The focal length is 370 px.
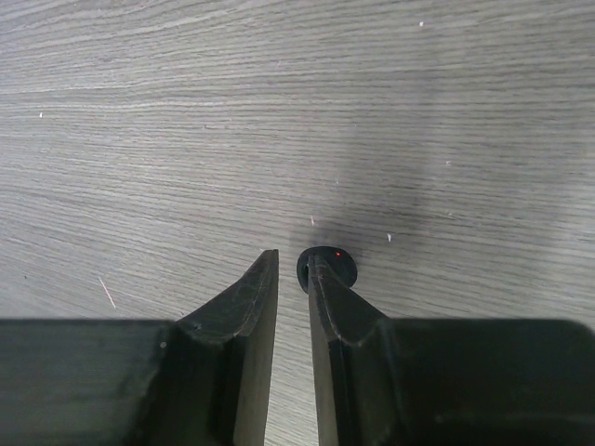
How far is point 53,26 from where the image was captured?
8.38 inches

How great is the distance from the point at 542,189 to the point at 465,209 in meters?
0.025

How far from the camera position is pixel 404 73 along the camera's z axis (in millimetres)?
131

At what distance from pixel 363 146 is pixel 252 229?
0.068 m

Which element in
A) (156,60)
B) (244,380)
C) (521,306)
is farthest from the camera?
(156,60)

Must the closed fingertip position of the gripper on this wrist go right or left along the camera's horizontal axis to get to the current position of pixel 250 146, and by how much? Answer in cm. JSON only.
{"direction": "left", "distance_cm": 1.9}

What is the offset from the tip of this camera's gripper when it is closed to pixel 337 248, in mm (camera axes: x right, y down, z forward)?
(19, -7, 9)

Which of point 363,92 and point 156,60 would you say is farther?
point 156,60

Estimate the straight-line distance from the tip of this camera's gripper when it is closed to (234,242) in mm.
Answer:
47

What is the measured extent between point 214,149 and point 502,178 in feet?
0.410

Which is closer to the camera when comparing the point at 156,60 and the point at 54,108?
the point at 156,60

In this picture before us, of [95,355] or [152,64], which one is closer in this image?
[95,355]

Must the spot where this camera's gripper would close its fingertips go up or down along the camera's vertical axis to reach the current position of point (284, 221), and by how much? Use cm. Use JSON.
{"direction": "up", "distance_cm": 1.8}

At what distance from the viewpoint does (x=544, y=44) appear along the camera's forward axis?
4.36 inches

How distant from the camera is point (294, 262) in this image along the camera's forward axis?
0.171 metres

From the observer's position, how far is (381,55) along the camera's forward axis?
13.3cm

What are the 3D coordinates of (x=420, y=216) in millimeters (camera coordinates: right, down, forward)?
(47, -3, 140)

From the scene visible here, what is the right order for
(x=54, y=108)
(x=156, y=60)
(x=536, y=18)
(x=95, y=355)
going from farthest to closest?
1. (x=54, y=108)
2. (x=156, y=60)
3. (x=536, y=18)
4. (x=95, y=355)

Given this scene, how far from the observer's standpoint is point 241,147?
0.558ft

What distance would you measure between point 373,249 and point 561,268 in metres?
0.065

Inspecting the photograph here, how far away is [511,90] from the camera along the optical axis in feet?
0.385

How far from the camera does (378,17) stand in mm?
131

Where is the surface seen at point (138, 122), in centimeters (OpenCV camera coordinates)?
(-8.8, -5.5, 19.7)

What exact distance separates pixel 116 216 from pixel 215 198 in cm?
8.1

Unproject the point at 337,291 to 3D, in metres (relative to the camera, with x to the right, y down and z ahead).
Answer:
(0.011, 0.019, 0.102)

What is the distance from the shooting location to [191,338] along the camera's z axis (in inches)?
1.59

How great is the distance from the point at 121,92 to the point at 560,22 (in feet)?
0.650
